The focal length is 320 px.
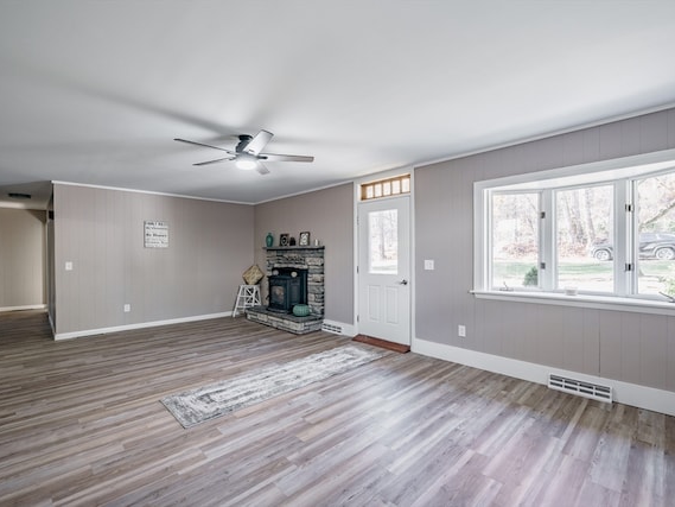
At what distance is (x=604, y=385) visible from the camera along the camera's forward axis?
294cm

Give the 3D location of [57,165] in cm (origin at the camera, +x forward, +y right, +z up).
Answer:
(413, -359, 113)

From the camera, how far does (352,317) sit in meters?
5.21

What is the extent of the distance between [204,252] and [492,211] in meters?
5.41

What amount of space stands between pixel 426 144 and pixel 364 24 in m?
2.05

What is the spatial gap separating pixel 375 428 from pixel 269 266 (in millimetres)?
4863

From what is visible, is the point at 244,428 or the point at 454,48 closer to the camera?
the point at 454,48

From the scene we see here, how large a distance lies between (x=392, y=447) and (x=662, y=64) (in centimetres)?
304

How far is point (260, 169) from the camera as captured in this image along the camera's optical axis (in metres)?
3.48

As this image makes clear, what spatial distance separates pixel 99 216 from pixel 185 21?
5026mm

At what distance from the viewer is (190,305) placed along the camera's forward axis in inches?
254

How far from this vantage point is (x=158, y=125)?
2.88 meters

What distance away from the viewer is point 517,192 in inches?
143

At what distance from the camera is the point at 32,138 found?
10.3 ft

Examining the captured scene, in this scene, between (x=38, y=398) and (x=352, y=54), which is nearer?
(x=352, y=54)

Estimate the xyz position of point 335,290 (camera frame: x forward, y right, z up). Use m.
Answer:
(5.51, -0.04, -0.62)

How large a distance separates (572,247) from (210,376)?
4.01m

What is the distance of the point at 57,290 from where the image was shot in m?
5.03

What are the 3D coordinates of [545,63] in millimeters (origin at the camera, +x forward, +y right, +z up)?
(2041, 1294, 1184)

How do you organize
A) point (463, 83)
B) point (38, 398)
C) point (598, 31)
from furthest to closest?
point (38, 398) → point (463, 83) → point (598, 31)

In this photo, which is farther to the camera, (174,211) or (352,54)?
(174,211)

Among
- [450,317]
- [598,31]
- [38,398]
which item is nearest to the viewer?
[598,31]

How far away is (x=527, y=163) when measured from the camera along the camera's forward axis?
11.1 ft
